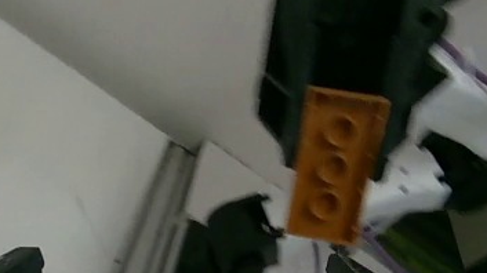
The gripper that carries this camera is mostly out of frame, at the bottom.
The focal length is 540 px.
Q: how far in front of the tool tip is the brown lego, along the approach
I need it in mm. Leave out the unit.
A: 85
Q: Based on this wrist cam shot, is the brown lego left of where the TCP is now? Write 1 for yes and 0 for no.
A: 0
